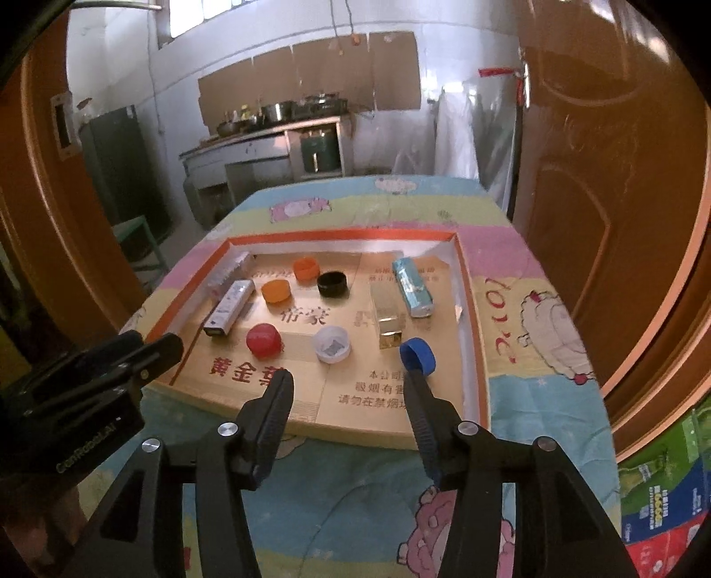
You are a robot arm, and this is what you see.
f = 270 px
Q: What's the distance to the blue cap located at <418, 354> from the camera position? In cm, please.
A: 17.8 centimeters.
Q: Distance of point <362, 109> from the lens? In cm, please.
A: 161.7 centimeters.
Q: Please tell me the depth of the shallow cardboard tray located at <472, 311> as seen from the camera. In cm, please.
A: 20.2 centimeters.
